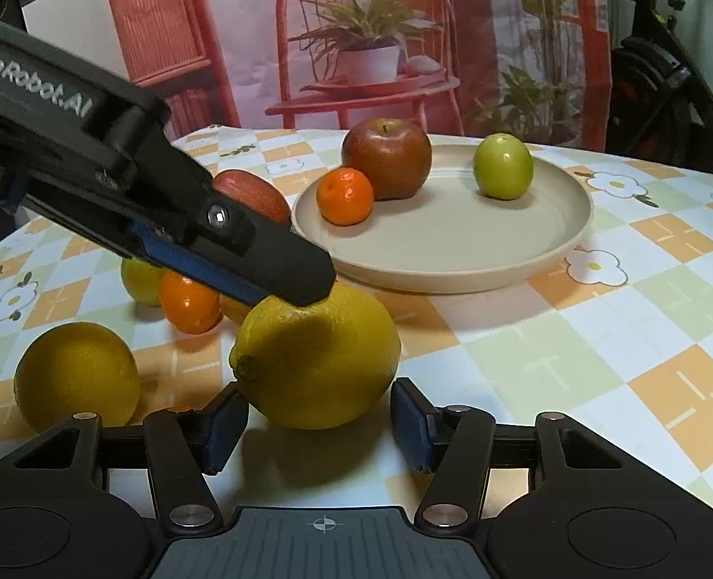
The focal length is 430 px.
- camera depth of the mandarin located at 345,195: 10.9 inches.
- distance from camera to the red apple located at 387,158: 11.3 inches.
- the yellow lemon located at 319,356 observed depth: 4.7 inches.
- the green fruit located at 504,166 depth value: 11.0 inches.
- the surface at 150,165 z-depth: 3.1 inches.
